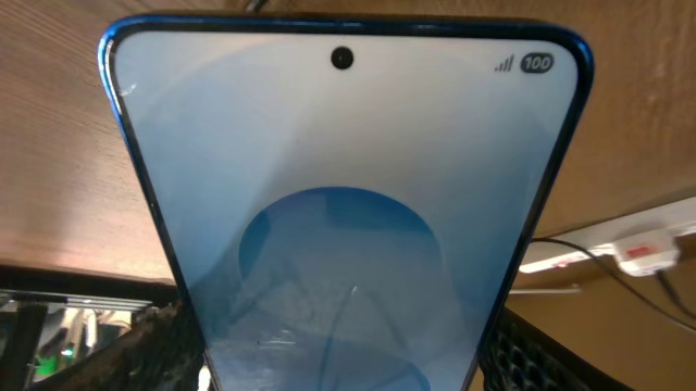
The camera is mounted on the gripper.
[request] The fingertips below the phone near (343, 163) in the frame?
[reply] Yes.
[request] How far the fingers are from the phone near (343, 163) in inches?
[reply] 2.0 inches.
